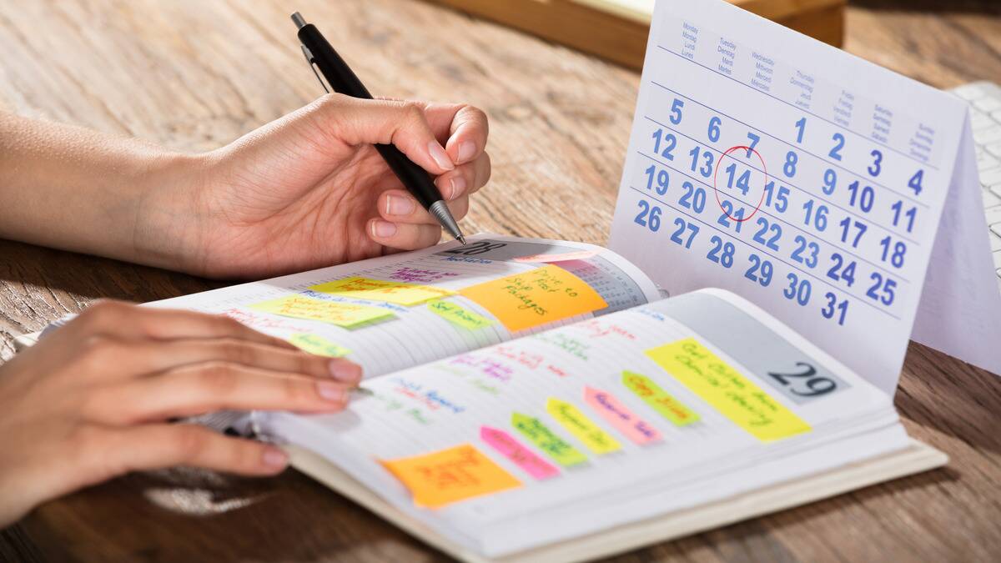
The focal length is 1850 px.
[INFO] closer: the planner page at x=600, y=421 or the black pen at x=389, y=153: planner page
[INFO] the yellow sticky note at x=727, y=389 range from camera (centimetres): 58.8
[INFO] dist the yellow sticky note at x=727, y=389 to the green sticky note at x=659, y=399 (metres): 0.024
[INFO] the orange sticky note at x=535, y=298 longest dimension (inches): 2.0
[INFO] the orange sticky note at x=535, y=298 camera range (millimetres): 651
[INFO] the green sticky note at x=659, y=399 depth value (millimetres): 582
